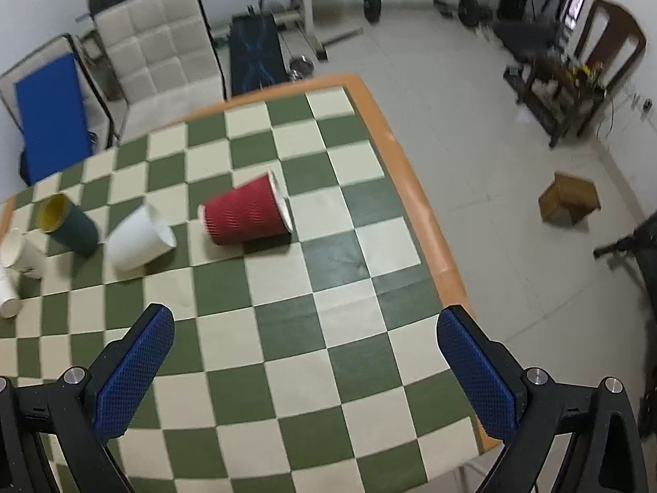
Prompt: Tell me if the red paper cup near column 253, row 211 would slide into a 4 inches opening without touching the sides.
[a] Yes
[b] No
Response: a

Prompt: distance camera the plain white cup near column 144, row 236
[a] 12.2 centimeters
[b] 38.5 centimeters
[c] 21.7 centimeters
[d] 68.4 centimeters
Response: b

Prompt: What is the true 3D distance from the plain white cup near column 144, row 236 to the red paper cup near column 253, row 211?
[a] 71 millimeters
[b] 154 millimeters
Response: b

